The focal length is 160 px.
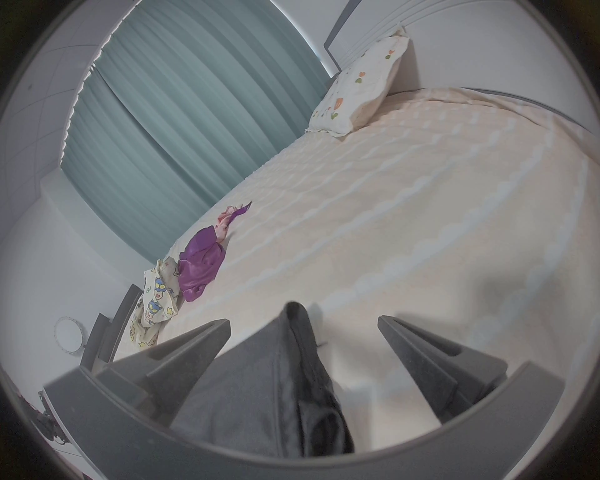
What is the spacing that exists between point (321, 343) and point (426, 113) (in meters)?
0.494

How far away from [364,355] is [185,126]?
5.867ft

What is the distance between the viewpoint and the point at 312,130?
0.771m

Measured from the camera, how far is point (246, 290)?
0.220 meters

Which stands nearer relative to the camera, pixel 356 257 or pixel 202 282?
pixel 356 257

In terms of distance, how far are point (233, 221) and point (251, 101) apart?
47.34 inches

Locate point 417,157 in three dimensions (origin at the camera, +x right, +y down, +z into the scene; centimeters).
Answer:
(17.1, -12.0, 18.5)

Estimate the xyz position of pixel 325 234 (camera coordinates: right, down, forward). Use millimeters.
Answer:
(32, -7, 201)

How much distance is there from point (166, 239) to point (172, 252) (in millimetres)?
1141

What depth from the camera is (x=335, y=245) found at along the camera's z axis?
0.586 feet

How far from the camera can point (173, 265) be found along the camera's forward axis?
0.343 metres

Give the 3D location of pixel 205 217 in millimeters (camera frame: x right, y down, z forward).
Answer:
(-655, -157, 1024)

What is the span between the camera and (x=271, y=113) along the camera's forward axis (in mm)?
1111

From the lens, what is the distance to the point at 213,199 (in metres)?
1.534

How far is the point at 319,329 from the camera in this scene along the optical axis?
12.6cm

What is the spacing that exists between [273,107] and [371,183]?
1364 mm

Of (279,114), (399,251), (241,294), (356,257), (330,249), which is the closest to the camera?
(399,251)

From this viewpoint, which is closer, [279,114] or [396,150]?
[396,150]

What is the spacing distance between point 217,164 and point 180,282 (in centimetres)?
138.1

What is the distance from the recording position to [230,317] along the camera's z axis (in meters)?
0.201

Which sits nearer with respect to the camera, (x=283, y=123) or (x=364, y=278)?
(x=364, y=278)

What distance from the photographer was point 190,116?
1.008 meters

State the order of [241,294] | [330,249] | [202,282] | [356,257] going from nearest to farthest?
[356,257], [330,249], [241,294], [202,282]
